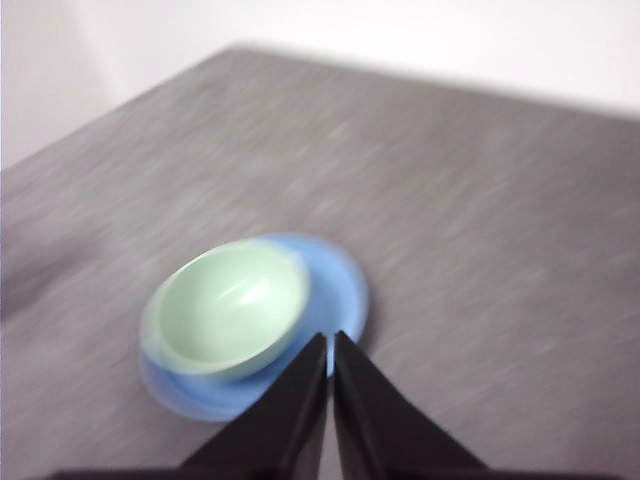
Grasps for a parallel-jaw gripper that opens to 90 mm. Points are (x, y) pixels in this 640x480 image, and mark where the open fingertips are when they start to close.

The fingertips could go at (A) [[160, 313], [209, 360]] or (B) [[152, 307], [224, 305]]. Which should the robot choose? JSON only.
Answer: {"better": "B", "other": "slips"}

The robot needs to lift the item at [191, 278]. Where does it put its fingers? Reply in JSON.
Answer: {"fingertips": [[142, 336], [226, 334]]}

